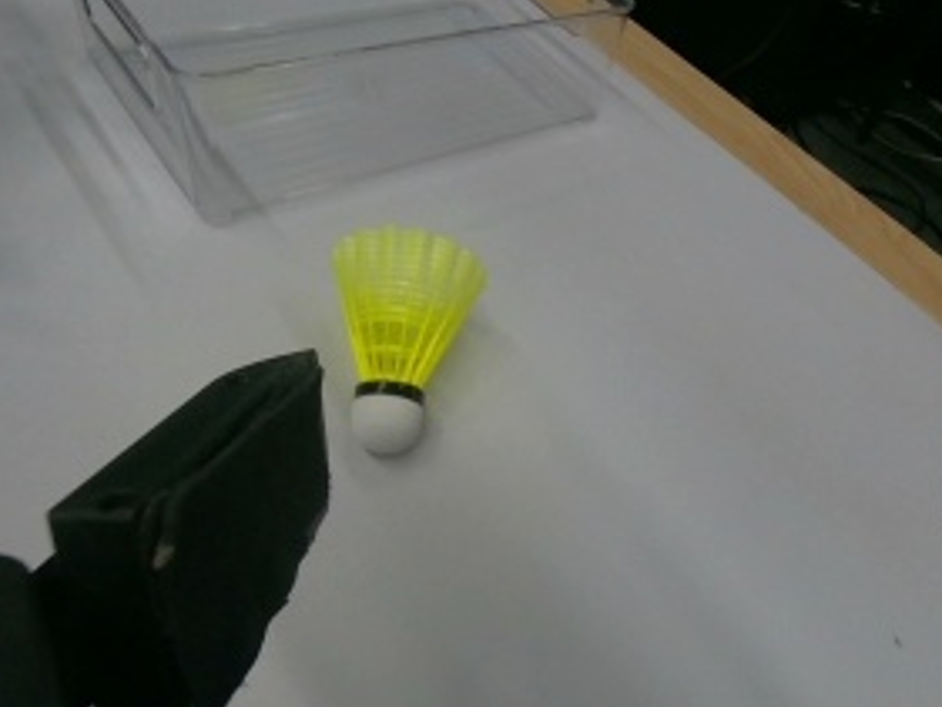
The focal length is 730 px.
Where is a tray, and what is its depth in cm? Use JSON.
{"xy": [313, 68], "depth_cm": 31.2}
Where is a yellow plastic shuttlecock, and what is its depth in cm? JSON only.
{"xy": [410, 276], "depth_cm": 28.1}
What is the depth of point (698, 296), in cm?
38.7
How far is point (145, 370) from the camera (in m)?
0.281
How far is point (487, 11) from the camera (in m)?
0.526
